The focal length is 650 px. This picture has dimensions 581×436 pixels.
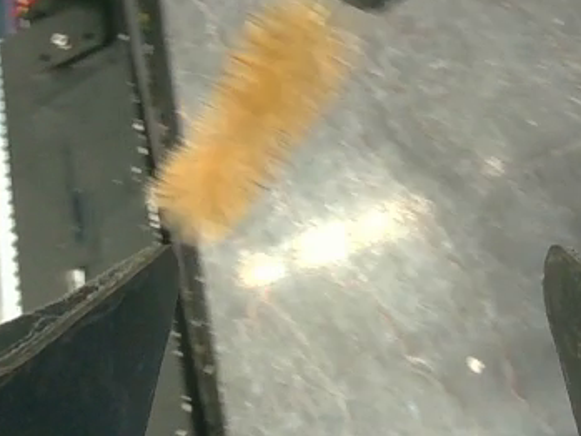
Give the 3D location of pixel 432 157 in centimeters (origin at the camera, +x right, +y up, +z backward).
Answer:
(8.2, 3.5, -37.0)

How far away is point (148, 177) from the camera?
17.83 inches

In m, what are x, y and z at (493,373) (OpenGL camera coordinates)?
(0.106, -0.081, -0.333)

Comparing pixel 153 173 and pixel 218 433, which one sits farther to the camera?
pixel 153 173

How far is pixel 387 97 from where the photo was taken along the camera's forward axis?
39.0 cm

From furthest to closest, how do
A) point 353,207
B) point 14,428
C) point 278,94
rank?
point 353,207 → point 278,94 → point 14,428

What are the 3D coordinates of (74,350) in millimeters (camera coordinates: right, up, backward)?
(-32, -20, -103)

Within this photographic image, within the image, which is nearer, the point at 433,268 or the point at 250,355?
the point at 433,268

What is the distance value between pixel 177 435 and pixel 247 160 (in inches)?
11.05

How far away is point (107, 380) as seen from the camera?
11.6cm

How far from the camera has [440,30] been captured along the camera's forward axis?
0.384m

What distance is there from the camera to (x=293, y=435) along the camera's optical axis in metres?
0.373

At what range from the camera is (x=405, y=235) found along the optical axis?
0.368 meters

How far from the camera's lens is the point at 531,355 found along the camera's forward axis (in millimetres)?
327

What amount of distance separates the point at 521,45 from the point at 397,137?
3.55 inches

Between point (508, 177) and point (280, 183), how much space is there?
0.140 m

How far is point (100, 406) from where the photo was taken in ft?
0.373

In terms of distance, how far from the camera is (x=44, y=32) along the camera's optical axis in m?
0.514

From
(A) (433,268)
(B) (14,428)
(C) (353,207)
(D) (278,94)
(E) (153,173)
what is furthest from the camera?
(E) (153,173)

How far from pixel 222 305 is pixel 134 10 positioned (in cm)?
24.0

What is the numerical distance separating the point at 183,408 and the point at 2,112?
276 mm

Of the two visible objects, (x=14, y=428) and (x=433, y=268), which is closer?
(x=14, y=428)

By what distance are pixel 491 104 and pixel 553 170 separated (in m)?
0.053
